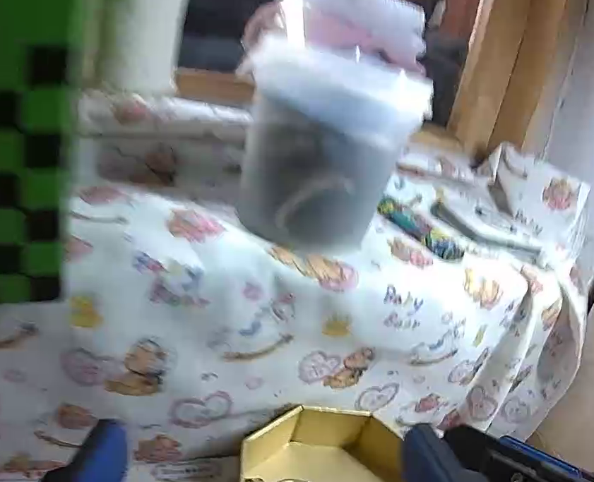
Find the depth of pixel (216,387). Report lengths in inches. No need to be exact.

Pixel (216,387) sits about 9 inches away.

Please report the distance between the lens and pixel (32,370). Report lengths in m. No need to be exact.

About 0.17 meters from the camera.

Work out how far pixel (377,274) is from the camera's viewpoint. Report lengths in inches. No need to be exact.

Roughly 9 inches from the viewpoint.

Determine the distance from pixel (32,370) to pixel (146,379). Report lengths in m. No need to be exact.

About 0.06 meters apart.

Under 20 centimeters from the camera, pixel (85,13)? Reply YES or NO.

YES

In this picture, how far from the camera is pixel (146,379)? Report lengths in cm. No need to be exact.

It's 20 centimeters away.

